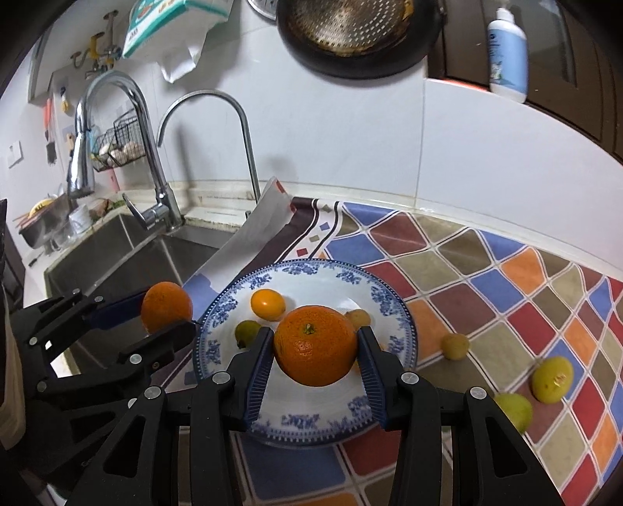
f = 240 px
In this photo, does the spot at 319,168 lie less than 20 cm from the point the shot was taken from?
nope

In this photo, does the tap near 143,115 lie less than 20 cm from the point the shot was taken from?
nope

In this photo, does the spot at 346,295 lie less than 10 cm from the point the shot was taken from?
nope

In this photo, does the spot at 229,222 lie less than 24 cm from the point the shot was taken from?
nope

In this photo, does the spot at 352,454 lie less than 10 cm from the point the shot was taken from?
nope

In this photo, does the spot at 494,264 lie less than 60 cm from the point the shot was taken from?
yep

